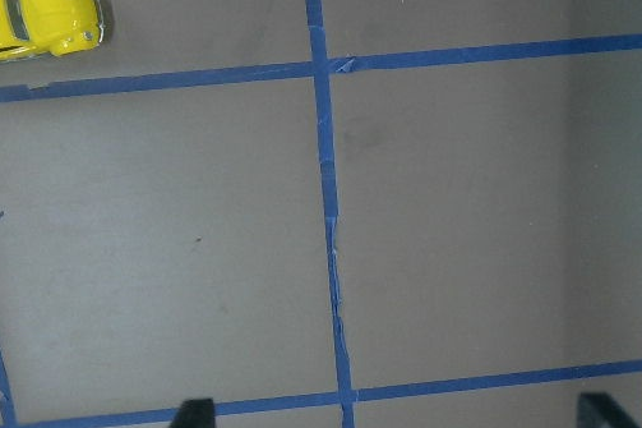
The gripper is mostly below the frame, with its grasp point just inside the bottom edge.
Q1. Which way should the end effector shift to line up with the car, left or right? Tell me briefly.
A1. Left, no doubt.

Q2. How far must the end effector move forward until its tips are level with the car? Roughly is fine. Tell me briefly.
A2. About 20 cm.

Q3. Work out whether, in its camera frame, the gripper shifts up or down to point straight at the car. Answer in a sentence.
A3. Nudge it up.

